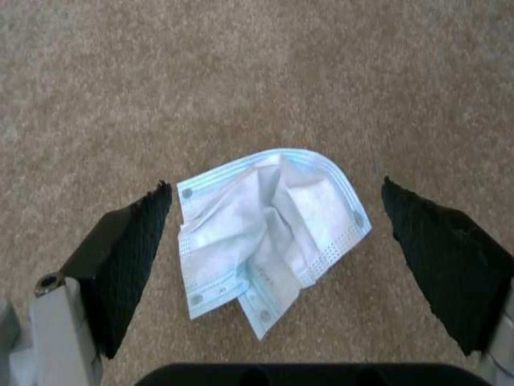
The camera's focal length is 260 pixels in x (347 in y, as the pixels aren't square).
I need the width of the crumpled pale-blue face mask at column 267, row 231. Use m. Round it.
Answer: roughly 0.12 m
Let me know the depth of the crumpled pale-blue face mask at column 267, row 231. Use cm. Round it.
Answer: roughly 18 cm
